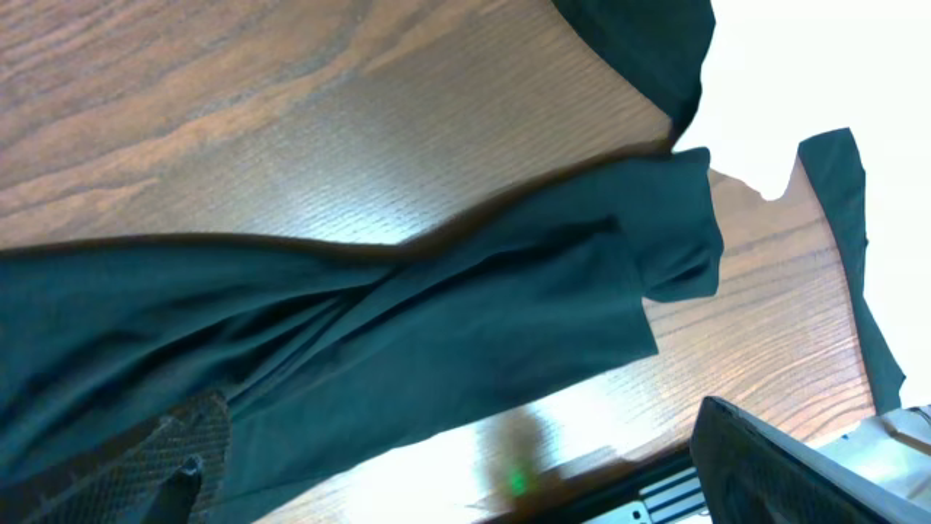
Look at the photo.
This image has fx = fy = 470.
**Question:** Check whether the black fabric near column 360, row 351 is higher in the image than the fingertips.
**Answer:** yes

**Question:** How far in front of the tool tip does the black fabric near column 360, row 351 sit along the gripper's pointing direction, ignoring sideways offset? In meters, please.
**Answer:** 0.193

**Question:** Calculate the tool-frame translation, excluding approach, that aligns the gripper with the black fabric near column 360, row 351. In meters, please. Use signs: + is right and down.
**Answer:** [-0.070, 0.118]

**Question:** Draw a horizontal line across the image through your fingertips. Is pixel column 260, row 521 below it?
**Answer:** yes

